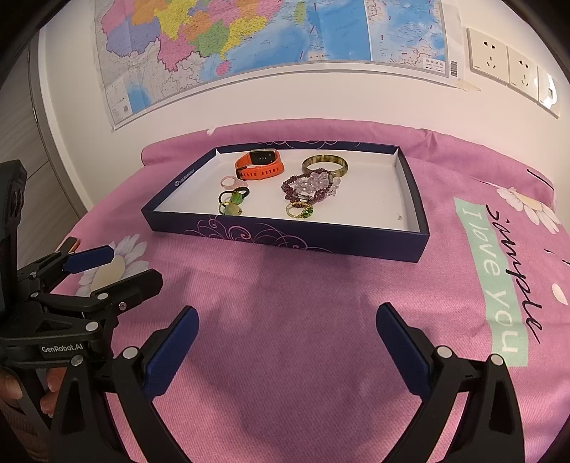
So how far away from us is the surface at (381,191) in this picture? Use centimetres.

about 23.1cm

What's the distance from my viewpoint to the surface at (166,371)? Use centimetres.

about 6.5cm

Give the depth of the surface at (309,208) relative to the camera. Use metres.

about 0.208m

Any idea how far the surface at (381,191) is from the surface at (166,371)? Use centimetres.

about 25.3cm

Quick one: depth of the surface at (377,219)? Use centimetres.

about 19.9cm

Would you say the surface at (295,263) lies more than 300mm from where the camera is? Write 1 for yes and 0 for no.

0

